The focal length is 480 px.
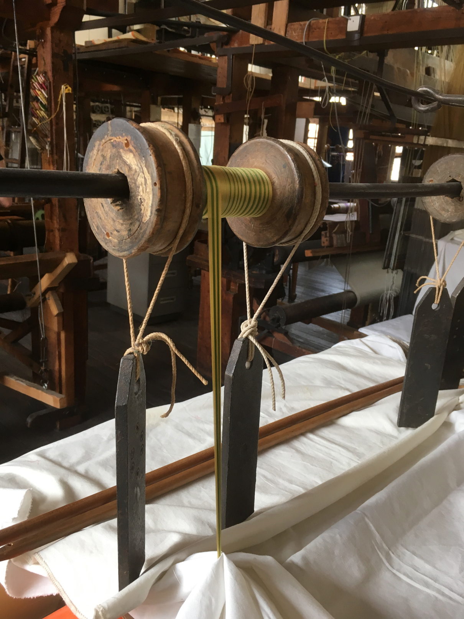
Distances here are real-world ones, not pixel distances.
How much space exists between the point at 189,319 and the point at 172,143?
13.3 feet

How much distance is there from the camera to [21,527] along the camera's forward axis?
2.50 feet

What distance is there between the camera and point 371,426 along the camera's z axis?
122 centimetres

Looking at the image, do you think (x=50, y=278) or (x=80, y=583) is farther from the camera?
(x=50, y=278)

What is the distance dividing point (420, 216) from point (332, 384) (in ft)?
6.21

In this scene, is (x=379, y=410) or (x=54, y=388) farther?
(x=54, y=388)

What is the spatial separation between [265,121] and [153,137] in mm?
5536

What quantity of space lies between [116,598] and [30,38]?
2944 mm

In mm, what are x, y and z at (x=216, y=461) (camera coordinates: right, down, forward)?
(-21, 206, 650)

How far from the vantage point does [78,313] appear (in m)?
2.67

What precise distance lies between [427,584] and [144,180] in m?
0.76

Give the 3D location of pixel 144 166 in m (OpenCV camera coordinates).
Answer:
(-0.09, -0.15, 0.49)

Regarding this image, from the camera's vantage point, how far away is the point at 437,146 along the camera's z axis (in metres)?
2.63

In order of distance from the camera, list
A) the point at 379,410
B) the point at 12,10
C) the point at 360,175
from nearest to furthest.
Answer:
the point at 379,410 < the point at 12,10 < the point at 360,175

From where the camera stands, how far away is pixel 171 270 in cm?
432

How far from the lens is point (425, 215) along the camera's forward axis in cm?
289

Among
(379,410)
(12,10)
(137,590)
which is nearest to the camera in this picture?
(137,590)

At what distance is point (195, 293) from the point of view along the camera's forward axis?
5.33 metres

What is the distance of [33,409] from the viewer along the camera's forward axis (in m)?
2.90

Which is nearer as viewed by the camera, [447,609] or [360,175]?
[447,609]

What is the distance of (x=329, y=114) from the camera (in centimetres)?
308

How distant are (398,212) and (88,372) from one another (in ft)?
7.82

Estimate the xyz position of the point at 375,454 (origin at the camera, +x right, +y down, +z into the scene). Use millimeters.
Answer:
(302, 305, 1011)
